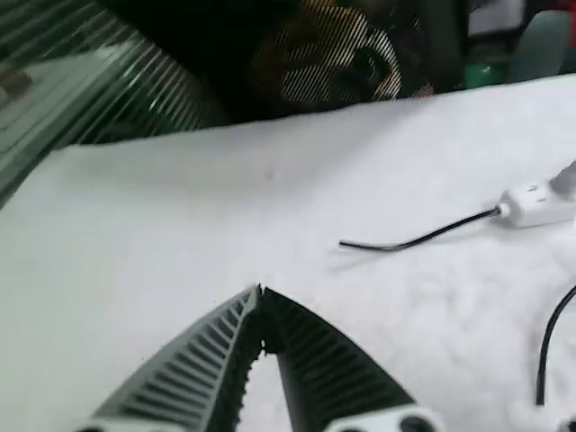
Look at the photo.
How far is the spot at [76, 208] located from the spot at [85, 150]? Report lengths in centimeters.
approximately 15.0 cm

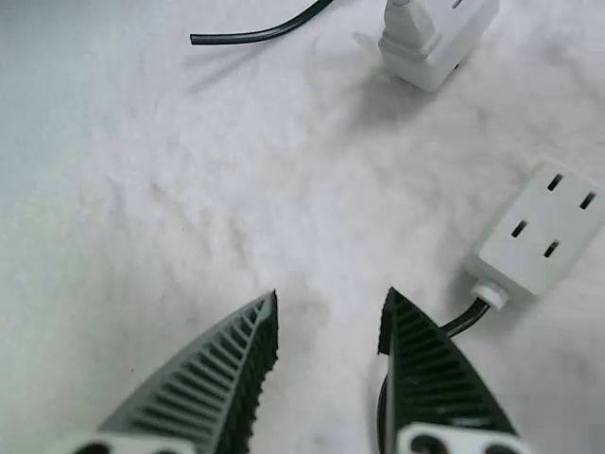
How far is the spot at [390, 91] located from the spot at [293, 204]? Report lengths in centimeters.
approximately 6.9 cm

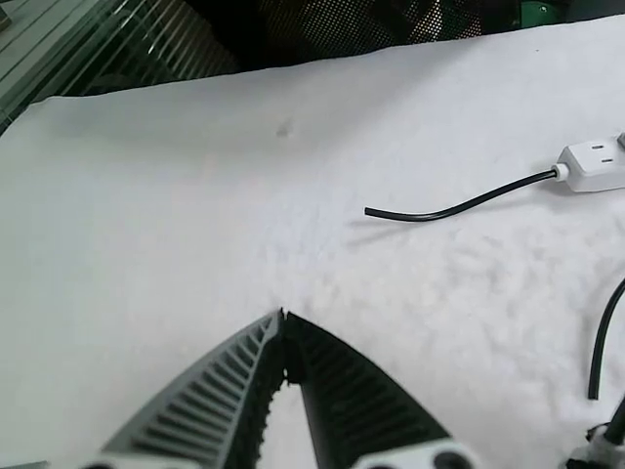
How far is the spot at [468, 358] located from the spot at [490, 70]? Report lengths in centimeters.
approximately 26.9 cm

